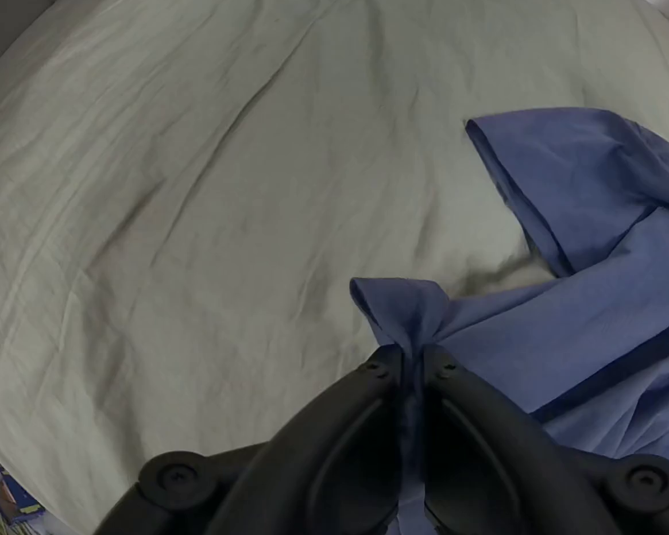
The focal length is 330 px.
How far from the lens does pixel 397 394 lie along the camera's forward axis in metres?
0.086

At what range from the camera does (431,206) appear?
18.9 cm

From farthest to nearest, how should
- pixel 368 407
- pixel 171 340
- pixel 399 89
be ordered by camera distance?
pixel 399 89
pixel 171 340
pixel 368 407

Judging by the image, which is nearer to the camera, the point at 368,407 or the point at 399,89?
the point at 368,407

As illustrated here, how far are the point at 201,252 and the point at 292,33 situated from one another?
203 millimetres

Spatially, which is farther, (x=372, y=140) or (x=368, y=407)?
(x=372, y=140)

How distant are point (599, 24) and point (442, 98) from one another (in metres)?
0.408

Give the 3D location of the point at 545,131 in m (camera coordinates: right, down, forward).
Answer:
(0.158, -0.102, 0.196)

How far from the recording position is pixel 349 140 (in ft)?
0.666

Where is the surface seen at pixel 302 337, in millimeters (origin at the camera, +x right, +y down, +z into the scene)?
(-17, 36, 169)

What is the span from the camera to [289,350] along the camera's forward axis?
168mm

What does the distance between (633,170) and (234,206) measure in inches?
11.68

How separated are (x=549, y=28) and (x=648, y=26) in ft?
1.476

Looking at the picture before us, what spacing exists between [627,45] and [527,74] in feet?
1.040

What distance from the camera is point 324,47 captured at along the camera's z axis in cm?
23.1

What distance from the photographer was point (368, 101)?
213 millimetres

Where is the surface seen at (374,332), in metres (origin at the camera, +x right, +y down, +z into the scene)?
(0.019, 0.034, 0.167)

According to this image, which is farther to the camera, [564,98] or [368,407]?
[564,98]

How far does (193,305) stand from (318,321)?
0.229 ft

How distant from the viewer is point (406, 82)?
220mm

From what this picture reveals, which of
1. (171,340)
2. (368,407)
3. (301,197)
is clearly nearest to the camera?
(368,407)

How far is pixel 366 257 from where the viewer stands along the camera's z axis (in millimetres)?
181

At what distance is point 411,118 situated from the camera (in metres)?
0.209
